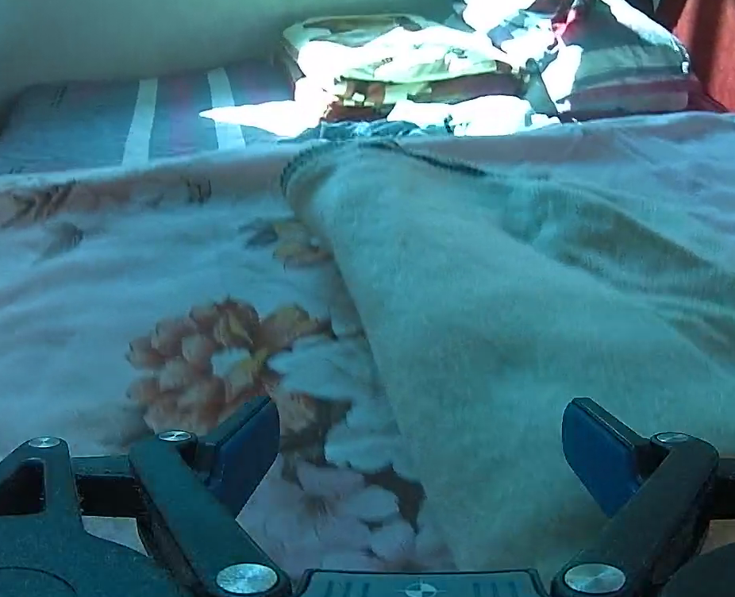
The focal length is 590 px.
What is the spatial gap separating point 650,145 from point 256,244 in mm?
403

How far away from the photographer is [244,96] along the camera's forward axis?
1498 mm

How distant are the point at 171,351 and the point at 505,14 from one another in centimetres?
149.9

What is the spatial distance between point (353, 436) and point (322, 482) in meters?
0.029

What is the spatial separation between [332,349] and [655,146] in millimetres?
421

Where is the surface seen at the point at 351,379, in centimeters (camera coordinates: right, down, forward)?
(-0.8, 4.0, 29.1)

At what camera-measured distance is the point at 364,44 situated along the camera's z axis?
1.443m

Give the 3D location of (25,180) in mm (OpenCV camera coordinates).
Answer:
(-287, -92, 429)

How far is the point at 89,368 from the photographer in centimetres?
28.8

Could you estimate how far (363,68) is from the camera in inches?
50.24

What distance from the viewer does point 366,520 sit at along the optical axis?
22.7cm

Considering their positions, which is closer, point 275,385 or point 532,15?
point 275,385

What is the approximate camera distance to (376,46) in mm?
1438

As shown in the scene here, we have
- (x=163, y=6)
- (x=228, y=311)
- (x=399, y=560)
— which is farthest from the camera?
(x=163, y=6)

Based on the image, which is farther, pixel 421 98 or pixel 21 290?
pixel 421 98

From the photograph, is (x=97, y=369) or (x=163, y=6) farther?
(x=163, y=6)

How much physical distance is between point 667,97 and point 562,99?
323 millimetres

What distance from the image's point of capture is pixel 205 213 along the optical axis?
41.6cm

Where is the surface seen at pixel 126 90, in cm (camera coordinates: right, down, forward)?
(-72.1, -59.5, 157.5)

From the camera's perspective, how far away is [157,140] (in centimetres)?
127.5

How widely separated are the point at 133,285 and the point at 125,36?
1606 mm

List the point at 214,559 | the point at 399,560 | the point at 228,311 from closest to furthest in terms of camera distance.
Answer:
the point at 214,559 < the point at 399,560 < the point at 228,311

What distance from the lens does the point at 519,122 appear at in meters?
1.038
